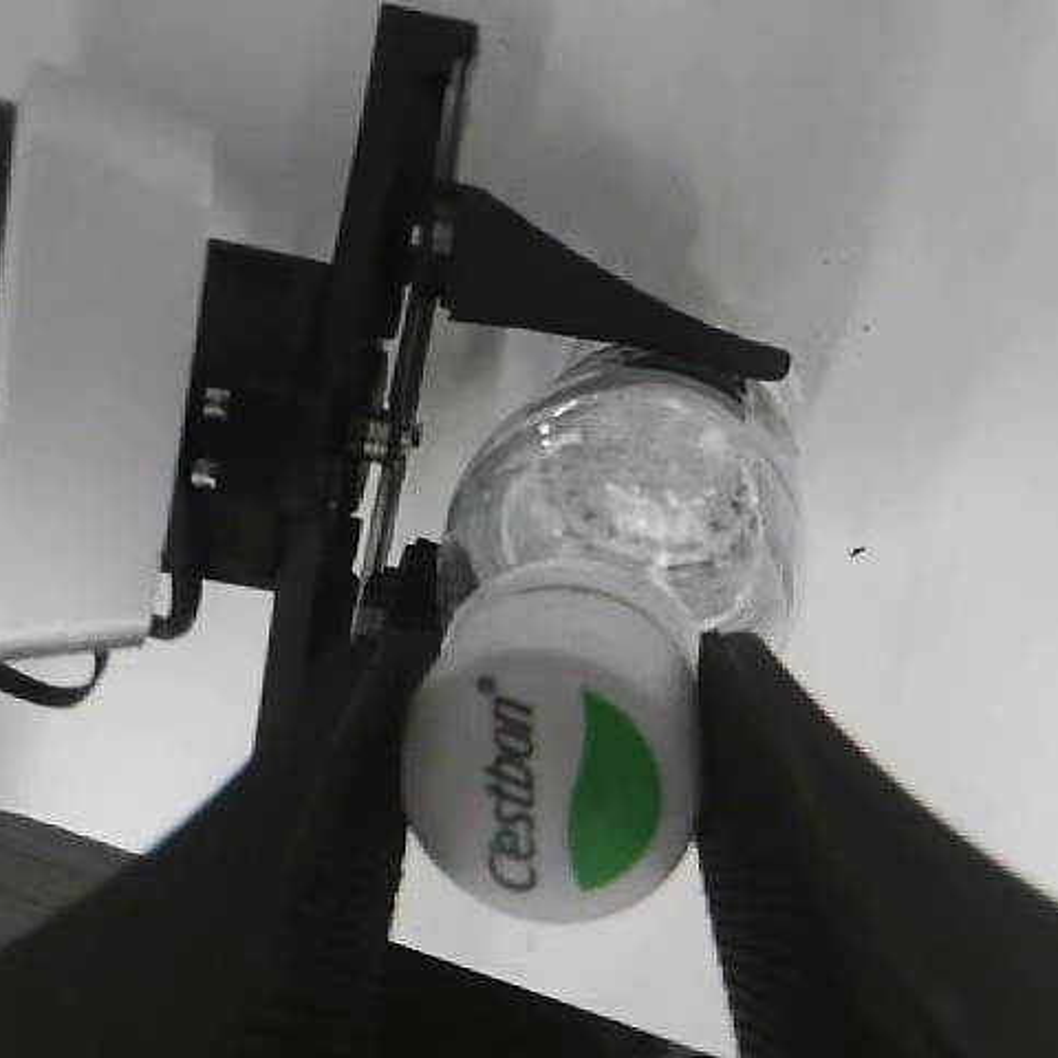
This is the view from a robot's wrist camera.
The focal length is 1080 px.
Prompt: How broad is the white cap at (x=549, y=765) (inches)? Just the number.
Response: 1.1

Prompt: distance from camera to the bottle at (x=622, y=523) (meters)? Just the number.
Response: 0.158

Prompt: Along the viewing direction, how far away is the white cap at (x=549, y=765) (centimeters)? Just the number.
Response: 10.1

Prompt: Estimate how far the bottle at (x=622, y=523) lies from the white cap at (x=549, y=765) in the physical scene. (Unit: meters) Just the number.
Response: 0.061

